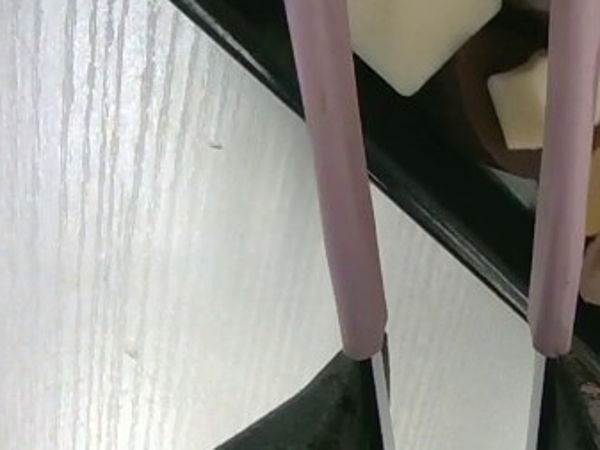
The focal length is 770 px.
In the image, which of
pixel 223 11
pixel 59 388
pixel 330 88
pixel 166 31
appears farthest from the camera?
pixel 59 388

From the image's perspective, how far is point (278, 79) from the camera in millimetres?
144

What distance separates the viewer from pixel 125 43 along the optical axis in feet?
0.546

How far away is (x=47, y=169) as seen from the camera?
18.0cm

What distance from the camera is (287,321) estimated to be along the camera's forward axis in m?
0.204

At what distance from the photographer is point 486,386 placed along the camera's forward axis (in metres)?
0.220

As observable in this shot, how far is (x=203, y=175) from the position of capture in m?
0.182

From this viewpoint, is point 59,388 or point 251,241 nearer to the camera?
point 251,241

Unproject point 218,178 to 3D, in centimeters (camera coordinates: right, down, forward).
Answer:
(-1.7, -1.0, 18.3)

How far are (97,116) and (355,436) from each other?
0.102 metres

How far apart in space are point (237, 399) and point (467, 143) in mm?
101

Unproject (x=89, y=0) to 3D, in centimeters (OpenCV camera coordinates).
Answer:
(-3.9, -4.3, 16.2)

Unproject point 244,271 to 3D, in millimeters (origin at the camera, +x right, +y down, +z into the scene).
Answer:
(-12, 11, 196)

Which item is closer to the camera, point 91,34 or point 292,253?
point 91,34

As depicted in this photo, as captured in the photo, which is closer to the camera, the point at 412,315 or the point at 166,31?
the point at 166,31

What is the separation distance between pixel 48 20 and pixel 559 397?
0.400 ft

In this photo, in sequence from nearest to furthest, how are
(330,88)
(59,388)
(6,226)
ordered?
1. (330,88)
2. (6,226)
3. (59,388)

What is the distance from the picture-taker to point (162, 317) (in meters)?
0.202

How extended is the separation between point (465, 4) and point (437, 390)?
117mm

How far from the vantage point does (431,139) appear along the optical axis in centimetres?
16.6

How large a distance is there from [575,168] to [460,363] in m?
0.127

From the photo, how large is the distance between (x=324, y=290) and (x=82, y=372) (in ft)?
0.210

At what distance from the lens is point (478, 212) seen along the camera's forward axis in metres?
0.171
